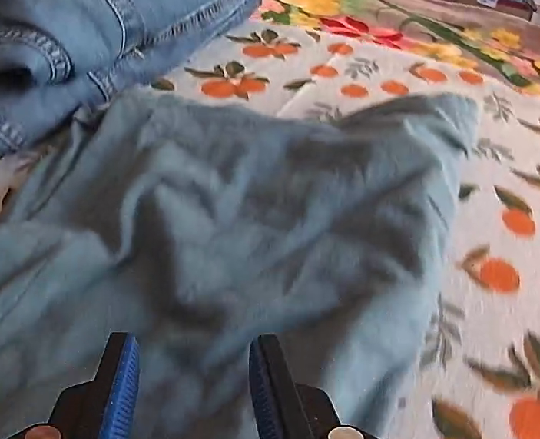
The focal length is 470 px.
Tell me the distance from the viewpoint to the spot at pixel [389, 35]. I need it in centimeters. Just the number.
99.9
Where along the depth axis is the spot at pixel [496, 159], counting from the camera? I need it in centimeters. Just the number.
26.6
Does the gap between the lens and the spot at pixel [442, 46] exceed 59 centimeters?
yes
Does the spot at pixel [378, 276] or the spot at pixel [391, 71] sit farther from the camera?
spot at pixel [391, 71]
